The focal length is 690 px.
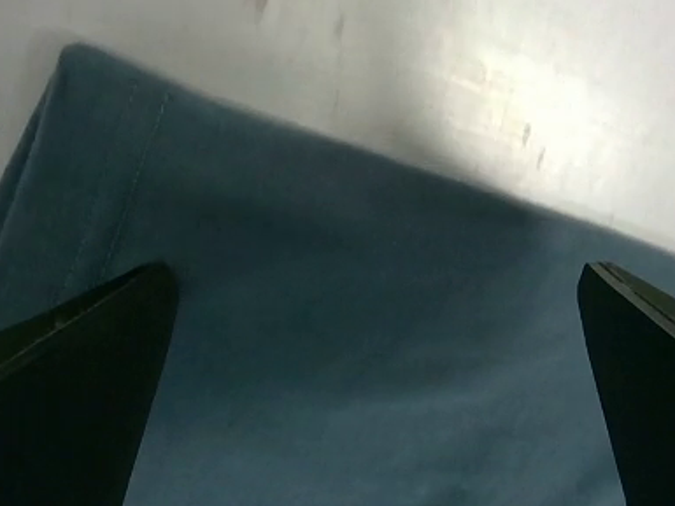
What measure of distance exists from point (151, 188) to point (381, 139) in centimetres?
4.9

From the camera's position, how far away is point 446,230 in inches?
6.24

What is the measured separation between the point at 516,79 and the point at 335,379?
82mm

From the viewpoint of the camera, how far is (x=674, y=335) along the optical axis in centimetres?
9.6

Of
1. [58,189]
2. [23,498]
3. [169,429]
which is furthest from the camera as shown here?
[169,429]

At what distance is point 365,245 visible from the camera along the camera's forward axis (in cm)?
15.6

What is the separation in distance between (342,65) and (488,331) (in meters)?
0.074

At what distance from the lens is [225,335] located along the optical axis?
0.159 m

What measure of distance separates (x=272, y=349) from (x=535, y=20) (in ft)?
0.312

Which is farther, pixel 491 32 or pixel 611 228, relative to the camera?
pixel 611 228

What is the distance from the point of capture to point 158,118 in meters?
0.140

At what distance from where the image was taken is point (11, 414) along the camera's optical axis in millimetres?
96

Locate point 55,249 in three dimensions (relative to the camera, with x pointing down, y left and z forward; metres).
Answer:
(-0.001, 0.057, 0.146)

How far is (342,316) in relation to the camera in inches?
6.35

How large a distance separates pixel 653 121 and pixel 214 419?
4.96 inches

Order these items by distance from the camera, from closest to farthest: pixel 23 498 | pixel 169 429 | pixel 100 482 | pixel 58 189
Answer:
pixel 23 498 → pixel 100 482 → pixel 58 189 → pixel 169 429

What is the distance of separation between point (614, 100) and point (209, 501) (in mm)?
136

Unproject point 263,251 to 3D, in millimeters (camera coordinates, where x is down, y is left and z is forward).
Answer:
(-1, 16, 153)

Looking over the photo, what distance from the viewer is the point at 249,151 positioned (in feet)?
0.472

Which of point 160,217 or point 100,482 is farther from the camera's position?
point 160,217

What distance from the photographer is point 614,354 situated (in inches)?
4.94

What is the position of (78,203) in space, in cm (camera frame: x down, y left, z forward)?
(-1.0, 5.2, 14.4)

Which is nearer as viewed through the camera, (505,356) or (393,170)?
(393,170)
